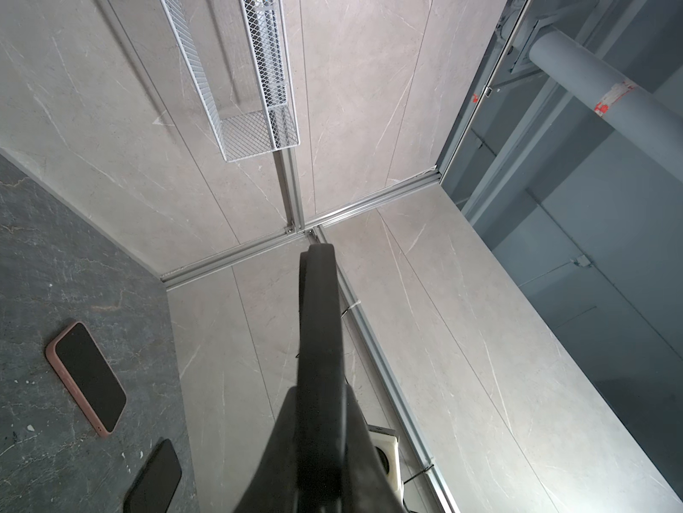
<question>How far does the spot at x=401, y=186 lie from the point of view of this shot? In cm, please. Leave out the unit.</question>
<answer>99.0</answer>
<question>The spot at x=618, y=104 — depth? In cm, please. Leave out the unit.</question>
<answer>141.3</answer>
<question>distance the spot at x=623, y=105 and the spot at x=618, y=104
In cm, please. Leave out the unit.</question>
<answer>1.9</answer>
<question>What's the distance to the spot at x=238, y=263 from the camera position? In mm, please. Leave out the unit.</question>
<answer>880</answer>
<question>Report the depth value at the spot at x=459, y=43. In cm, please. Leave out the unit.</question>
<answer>63.4</answer>
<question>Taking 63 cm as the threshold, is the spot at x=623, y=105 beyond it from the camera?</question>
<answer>yes</answer>
